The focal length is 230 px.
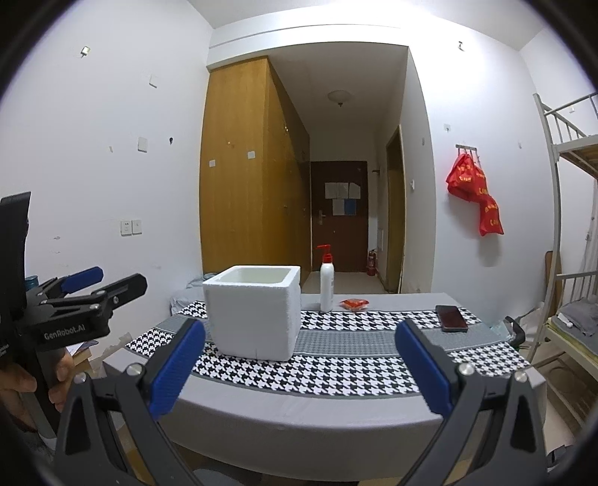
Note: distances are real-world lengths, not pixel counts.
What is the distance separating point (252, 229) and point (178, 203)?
0.625 metres

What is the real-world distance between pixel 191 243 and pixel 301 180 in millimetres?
2081

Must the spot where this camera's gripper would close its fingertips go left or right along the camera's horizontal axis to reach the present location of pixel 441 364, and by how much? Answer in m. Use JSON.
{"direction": "right", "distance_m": 0.054}

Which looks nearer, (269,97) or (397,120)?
(269,97)

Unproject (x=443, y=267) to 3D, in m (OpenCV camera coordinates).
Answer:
(1.038, 0.096, 1.419)

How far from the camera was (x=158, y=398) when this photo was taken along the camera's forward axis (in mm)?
60

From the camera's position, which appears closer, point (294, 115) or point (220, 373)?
point (220, 373)

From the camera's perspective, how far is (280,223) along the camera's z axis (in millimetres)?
2224

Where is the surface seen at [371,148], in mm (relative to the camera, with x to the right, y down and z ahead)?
(1327, -1965, 3772)

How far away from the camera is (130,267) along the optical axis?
3.585ft

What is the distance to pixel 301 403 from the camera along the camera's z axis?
1.007 feet

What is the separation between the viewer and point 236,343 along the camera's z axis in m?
0.428

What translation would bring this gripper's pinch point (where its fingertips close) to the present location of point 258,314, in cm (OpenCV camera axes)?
(-7.8, 7.6, 28.2)

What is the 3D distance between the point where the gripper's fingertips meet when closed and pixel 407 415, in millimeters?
286

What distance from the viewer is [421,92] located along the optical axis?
1.261 metres

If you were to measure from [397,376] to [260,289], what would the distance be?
302 mm

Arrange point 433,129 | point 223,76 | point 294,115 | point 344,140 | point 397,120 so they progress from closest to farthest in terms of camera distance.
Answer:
point 433,129 < point 223,76 < point 397,120 < point 294,115 < point 344,140

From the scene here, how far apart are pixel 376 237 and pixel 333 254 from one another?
34.02 inches

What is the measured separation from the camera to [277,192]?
6.802 ft

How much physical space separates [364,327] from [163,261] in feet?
4.598

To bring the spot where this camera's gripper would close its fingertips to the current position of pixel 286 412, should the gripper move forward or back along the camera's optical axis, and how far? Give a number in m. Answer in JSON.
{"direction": "forward", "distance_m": 0.156}

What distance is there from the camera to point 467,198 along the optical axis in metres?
1.258

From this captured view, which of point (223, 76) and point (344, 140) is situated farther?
point (344, 140)

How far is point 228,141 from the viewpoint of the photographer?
5.502ft

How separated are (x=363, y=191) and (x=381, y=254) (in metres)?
1.238

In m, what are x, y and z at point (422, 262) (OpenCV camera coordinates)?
(1.002, 0.063, 1.673)

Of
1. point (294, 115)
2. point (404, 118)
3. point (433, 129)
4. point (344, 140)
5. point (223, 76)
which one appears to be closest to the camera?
point (433, 129)
